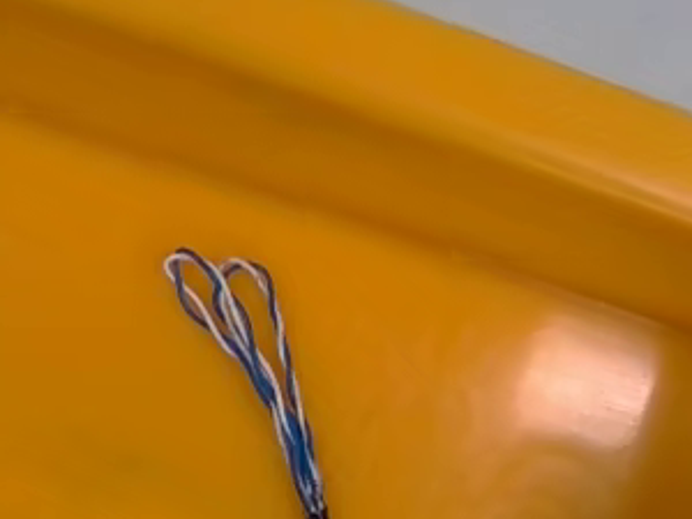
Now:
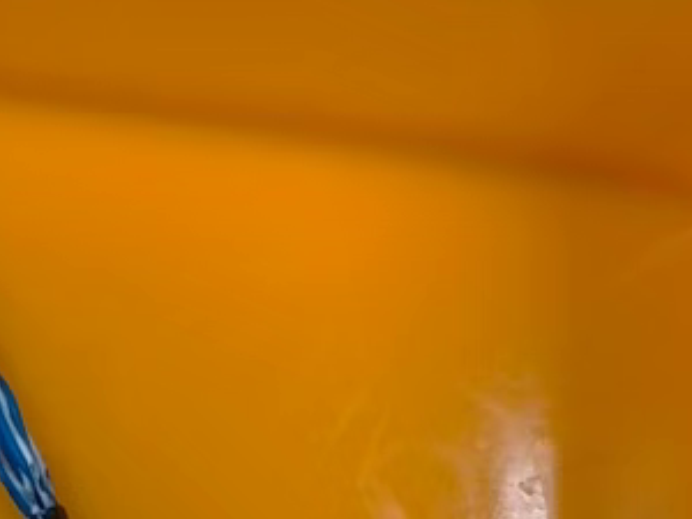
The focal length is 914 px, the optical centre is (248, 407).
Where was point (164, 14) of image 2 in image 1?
[472, 232]
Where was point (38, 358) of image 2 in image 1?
[327, 409]
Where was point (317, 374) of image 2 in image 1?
[495, 449]
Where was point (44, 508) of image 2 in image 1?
[318, 510]
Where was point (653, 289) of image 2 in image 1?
out of view
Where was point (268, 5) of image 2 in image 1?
[542, 249]
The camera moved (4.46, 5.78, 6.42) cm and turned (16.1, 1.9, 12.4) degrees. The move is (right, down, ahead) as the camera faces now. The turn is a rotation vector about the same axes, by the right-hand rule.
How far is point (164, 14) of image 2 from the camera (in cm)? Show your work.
In image 1: (472, 232)
Lens distortion: small
Without the rotation = (472, 232) rotated by (-16.1, -1.9, -12.4) degrees = (422, 450)
Parallax in y = 450 - 14 = 436 px
Pixels from centre = 450 - 407 = 43 px
Depth = (focal length × move down - pixels from centre × move ahead) / parallax = (914 × 5.78 - 43 × 6.42) / 436 = (5282.92 - 276.06) / 436 = 5006.86 / 436 = 11.5 cm
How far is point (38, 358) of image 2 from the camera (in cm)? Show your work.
In image 1: (327, 409)
Lens distortion: small
Without the rotation = (327, 409) rotated by (-16.1, -1.9, -12.4) degrees = (326, 656)
Parallax in y = 656 - 358 = 298 px
Pixels from centre = 656 - 407 = 249 px
Depth = (focal length × move down - pixels from centre × move ahead) / parallax = (914 × 5.78 - 249 × 6.42) / 298 = (5282.92 - 1598.58) / 298 = 3684.34 / 298 = 12.4 cm
